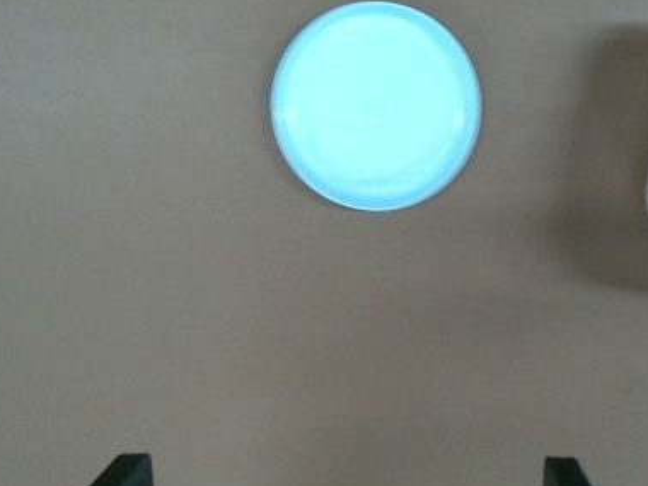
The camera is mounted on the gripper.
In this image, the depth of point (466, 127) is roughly 60 cm.
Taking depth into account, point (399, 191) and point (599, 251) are 21 cm apart.
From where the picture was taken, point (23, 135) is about 62 cm away.
